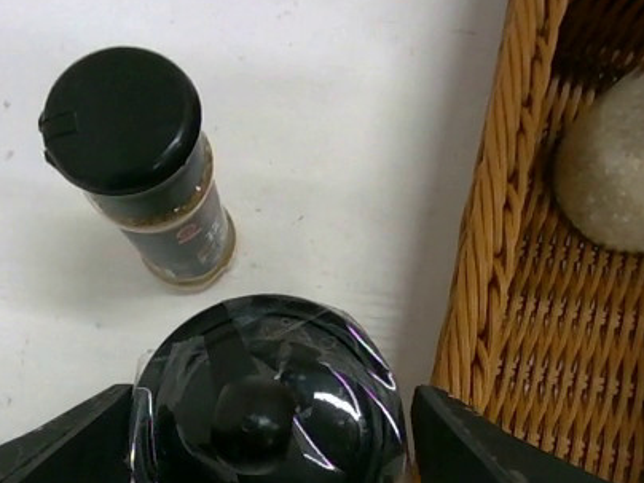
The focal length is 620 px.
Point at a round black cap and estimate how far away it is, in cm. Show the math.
Position in the image: (120, 121)
Edges: (65, 176), (176, 66)
Size in pixels = √((176 − 65)² + (176 − 66)²) = 156 px
True size ≈ 4.0 cm
Depth = focal length × true size / size in pixels = 620 × 4.0 / 156 = 15.9 cm
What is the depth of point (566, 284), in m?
0.246
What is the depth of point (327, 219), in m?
0.260
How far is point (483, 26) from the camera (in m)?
0.277
